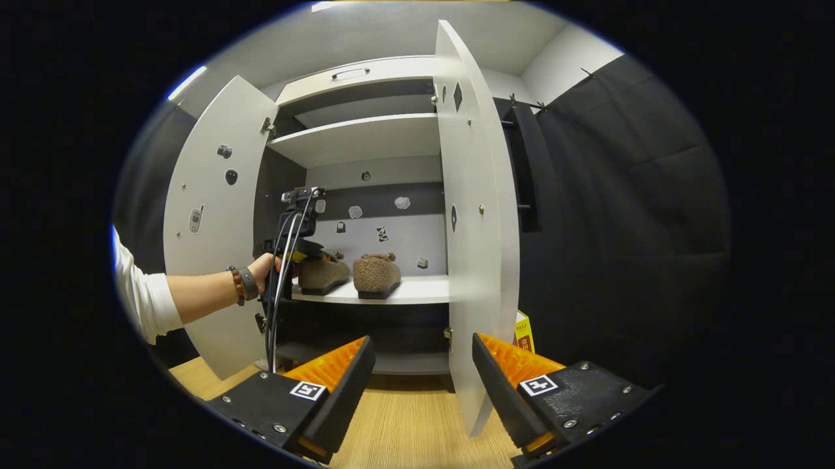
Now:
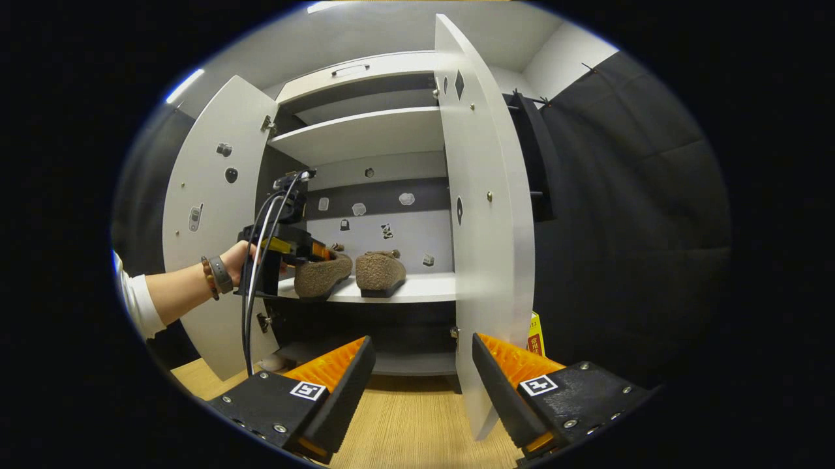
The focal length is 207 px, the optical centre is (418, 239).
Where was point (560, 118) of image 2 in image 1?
[555, 123]
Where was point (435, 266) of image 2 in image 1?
[429, 269]
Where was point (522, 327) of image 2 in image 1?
[508, 329]
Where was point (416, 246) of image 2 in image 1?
[411, 249]
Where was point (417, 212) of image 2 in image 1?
[412, 216]
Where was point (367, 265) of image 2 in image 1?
[364, 268]
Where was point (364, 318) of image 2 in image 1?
[361, 319]
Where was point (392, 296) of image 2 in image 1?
[388, 297]
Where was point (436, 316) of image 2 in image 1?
[430, 317]
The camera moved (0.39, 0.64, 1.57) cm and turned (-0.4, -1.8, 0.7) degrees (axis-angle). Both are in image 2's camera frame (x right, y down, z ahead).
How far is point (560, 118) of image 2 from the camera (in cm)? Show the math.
Match in image 1: (555, 123)
Lens distortion: too large to triangulate
Depth by eye ≈ 62.5 cm
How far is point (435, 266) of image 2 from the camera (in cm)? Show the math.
Match in image 1: (429, 269)
Lens distortion: small
With the camera's turn undone = (429, 269) rotated by (0.4, 1.8, -0.7) degrees = (436, 267)
Parallax in x = 436 - 435 = 1 px, too small to triangulate
Depth by eye ≈ 68.0 cm
